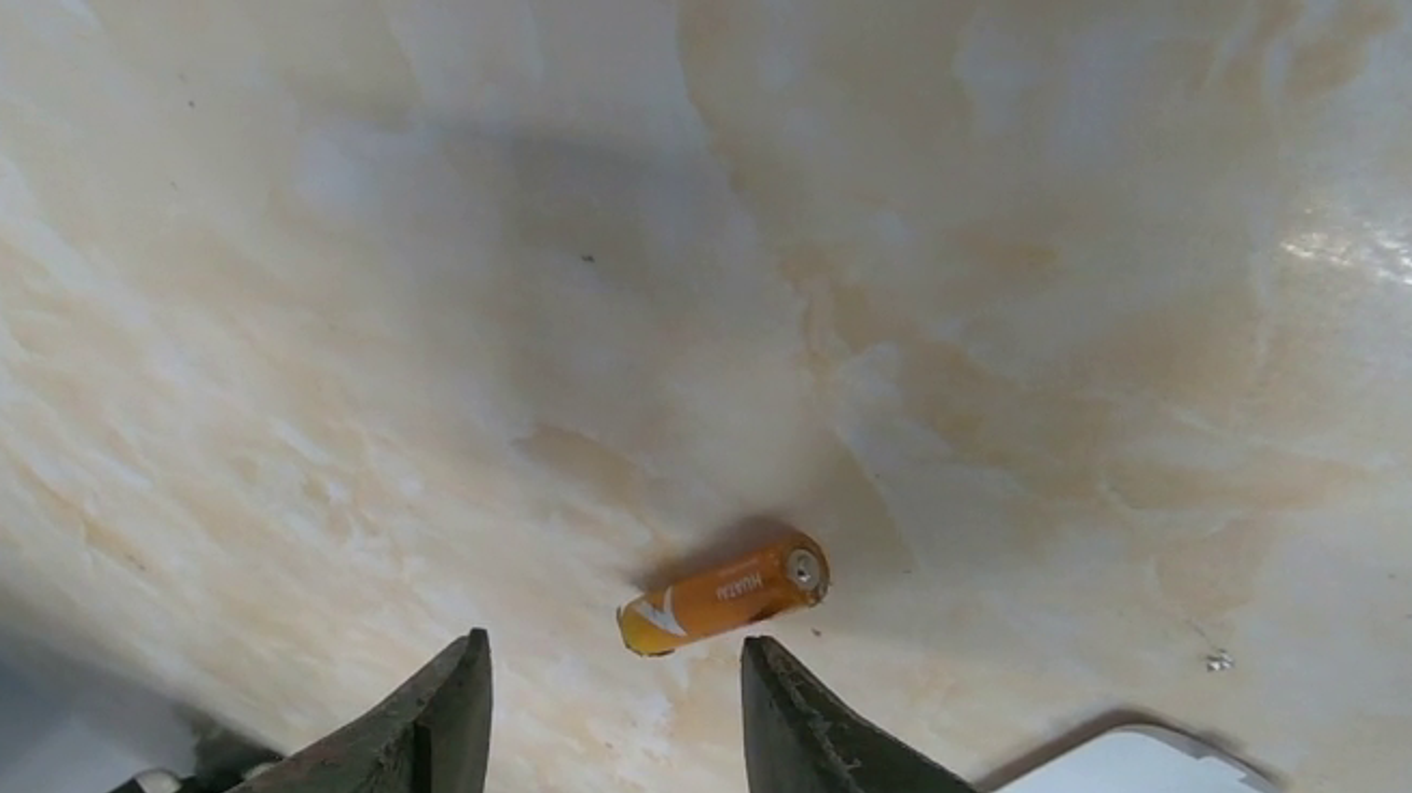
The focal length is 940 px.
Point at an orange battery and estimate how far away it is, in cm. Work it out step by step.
Pixel: (727, 600)
Endpoints: (709, 564), (737, 627)
Size in pixels = sqrt((737 - 709)^2 + (627 - 564)^2) = 69 px
Real size: about 1.1 cm
Depth = focal length * real size / size in pixels = 940 * 1.1 / 69 = 15.0 cm
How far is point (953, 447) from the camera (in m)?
0.11
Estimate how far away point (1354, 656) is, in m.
0.11
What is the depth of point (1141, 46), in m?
0.07
